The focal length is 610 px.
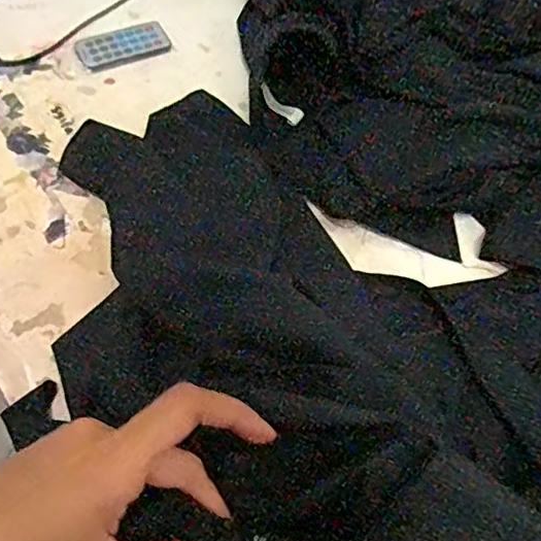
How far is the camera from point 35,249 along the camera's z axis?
0.46m

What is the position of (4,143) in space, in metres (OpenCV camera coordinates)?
(-0.222, -0.104, 0.510)

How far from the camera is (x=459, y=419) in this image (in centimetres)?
42.8

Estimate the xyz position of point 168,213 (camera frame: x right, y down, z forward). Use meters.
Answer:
(-0.078, -0.042, 0.466)

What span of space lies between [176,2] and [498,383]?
1.556 feet

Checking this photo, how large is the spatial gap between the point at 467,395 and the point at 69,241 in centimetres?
31.9

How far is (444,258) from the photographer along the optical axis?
1.608 feet

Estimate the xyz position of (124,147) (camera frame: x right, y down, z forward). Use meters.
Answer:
(-0.117, -0.096, 0.491)

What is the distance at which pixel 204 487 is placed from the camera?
26.6 cm

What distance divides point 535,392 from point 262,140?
0.950 feet

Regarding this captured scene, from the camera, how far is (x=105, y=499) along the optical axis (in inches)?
8.83

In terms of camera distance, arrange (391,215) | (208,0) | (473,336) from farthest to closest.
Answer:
(208,0) > (391,215) > (473,336)

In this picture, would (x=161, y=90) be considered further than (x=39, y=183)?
Yes

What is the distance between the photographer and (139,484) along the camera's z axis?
23.3 centimetres

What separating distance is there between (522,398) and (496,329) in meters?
0.06

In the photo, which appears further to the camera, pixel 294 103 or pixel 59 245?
pixel 294 103

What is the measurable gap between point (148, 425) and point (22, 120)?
38.3 centimetres

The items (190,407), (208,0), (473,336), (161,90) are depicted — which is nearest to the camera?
(190,407)

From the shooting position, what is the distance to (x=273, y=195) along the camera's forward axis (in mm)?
490

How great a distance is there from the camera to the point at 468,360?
45.0 cm

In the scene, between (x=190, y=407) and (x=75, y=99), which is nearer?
(x=190, y=407)

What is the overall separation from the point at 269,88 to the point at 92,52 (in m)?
0.17

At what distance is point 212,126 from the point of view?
528 millimetres
